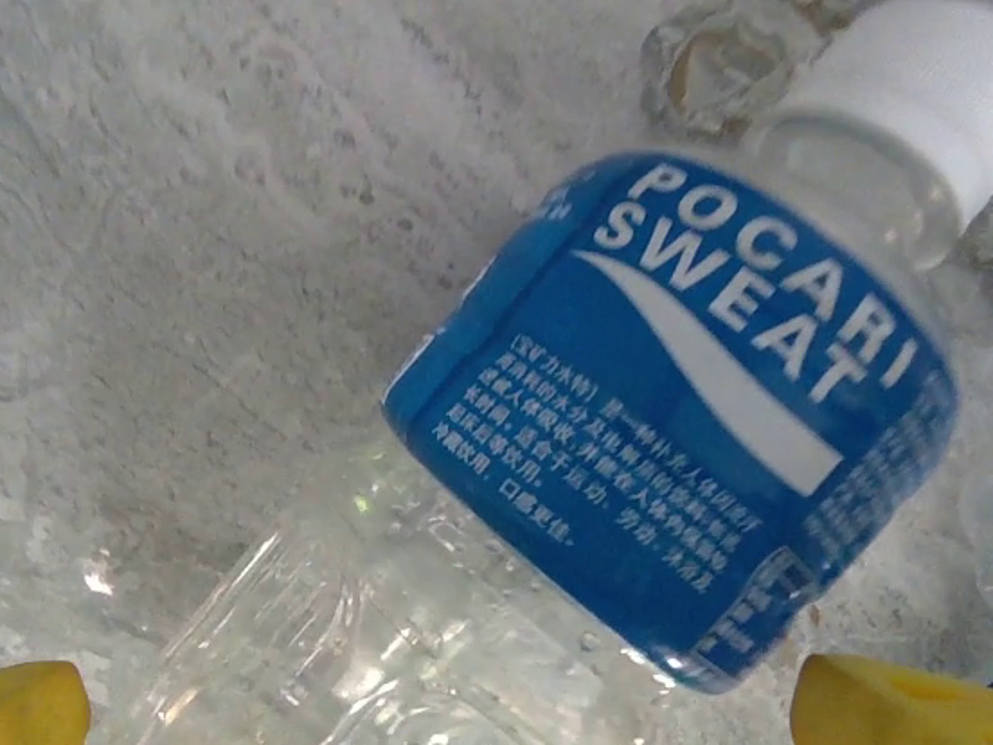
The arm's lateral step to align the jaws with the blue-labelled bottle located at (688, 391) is 1.0 inches right.
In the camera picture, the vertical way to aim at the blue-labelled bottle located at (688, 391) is up.
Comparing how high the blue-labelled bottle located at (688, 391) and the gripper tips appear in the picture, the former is higher.
